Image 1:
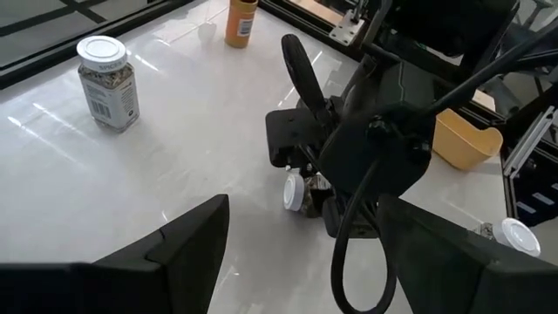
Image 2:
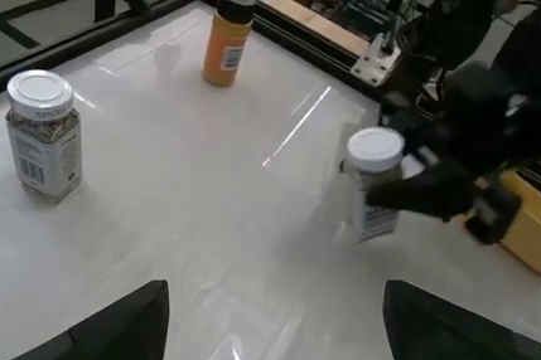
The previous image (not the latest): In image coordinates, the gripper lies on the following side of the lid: right.
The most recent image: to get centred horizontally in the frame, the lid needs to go right.
